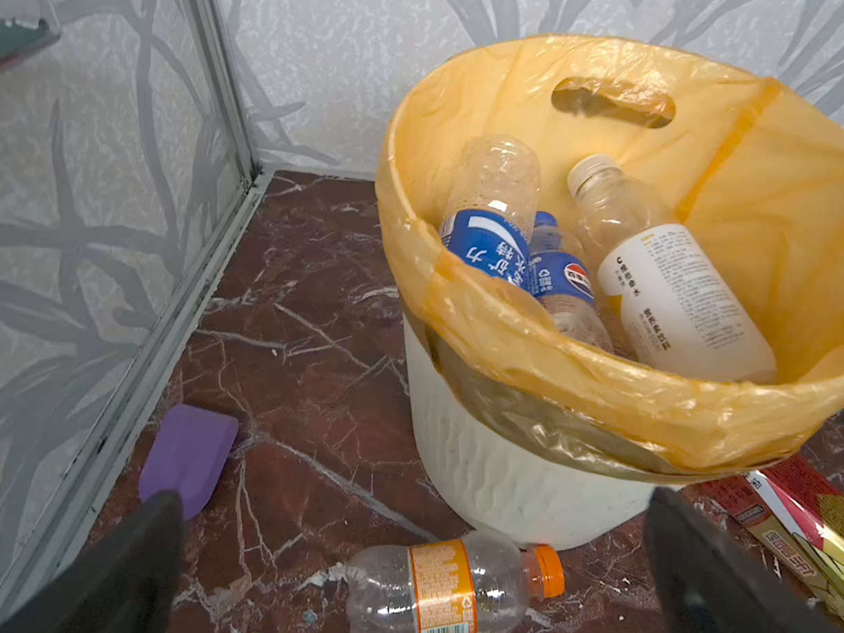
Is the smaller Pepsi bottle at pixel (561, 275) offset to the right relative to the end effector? Yep
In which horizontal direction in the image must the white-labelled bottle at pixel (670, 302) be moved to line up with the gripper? left
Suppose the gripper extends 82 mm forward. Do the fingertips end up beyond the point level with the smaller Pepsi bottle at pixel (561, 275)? Nope
